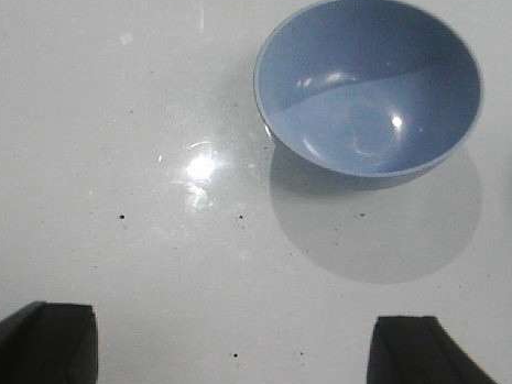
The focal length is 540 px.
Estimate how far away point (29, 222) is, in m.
0.36
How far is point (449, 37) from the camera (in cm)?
33.7
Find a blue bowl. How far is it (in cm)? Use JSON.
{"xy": [367, 87], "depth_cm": 38.0}
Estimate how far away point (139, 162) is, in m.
0.37
